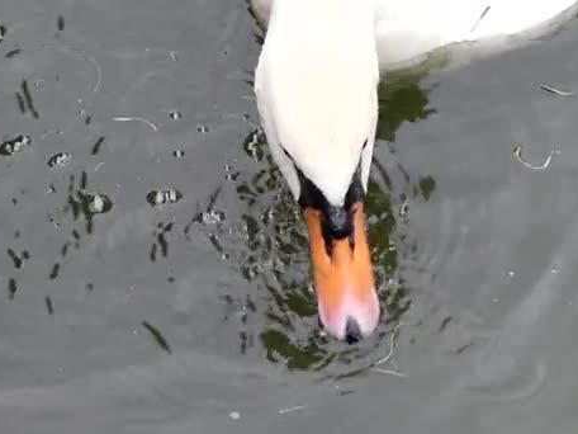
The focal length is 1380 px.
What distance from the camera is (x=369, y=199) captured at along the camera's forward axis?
4.51m

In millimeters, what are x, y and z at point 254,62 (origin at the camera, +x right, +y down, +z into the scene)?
(-121, -535, 4791)

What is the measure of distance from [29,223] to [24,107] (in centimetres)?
45

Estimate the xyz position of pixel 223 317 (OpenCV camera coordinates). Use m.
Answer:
(-0.21, 0.32, 4.37)

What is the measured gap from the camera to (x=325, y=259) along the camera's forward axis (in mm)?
3903

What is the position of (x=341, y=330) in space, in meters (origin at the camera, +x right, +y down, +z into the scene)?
(0.15, 0.32, 3.90)

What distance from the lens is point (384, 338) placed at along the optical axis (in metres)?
4.32

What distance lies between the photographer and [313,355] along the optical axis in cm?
428

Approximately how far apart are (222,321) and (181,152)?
2.07 feet

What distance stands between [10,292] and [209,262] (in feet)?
2.12

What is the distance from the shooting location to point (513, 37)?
15.4ft

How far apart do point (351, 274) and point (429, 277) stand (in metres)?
0.62

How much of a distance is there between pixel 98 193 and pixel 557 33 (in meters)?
1.71

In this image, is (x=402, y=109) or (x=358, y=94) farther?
(x=402, y=109)

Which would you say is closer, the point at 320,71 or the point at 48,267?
the point at 320,71

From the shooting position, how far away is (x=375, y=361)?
429 cm

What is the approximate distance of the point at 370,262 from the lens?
4216 mm

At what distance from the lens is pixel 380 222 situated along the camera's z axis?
14.7 feet

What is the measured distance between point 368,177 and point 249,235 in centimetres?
44

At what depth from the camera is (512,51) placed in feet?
15.7
